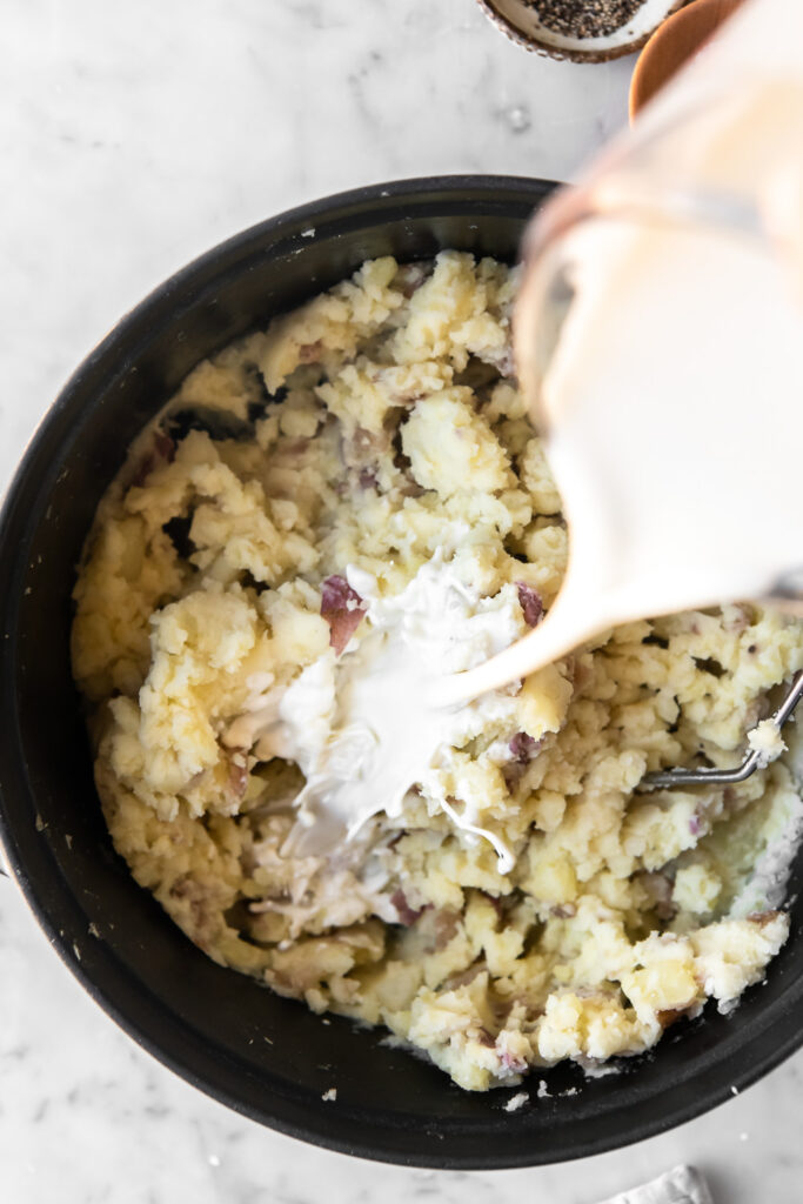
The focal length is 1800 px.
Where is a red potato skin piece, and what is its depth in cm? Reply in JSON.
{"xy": [341, 610], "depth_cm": 51.3}
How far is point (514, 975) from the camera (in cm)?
53.3
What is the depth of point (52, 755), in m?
0.500
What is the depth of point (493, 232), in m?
0.503
